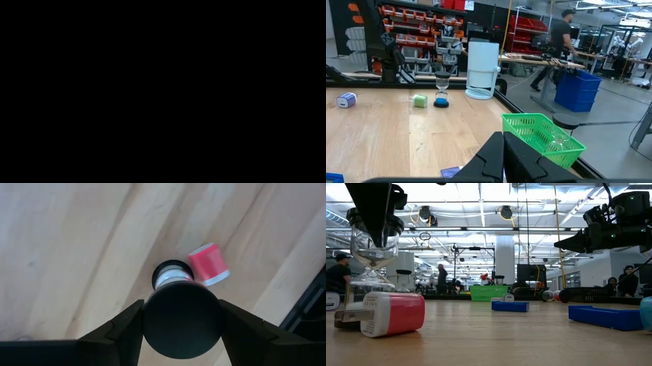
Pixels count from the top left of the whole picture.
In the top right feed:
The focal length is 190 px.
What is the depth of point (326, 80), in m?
0.588
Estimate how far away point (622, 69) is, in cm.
463.5
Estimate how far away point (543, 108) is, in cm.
284.9
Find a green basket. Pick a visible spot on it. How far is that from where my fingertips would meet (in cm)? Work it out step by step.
Where the fingertips would meet: pixel (502, 139), depth ≈ 10.9 cm
Green basket: pixel (544, 134), depth ≈ 44.0 cm
Ahead = object depth − fingertip depth = 44.0 − 10.9 = 33.1 cm
Right of the fingertips ≈ 13.0 cm
Down from the fingertips ≈ 4.7 cm
Straight-line distance = √(ahead² + right² + down²) = √(33.1² + 13.0² + 4.7²) = 35.9 cm
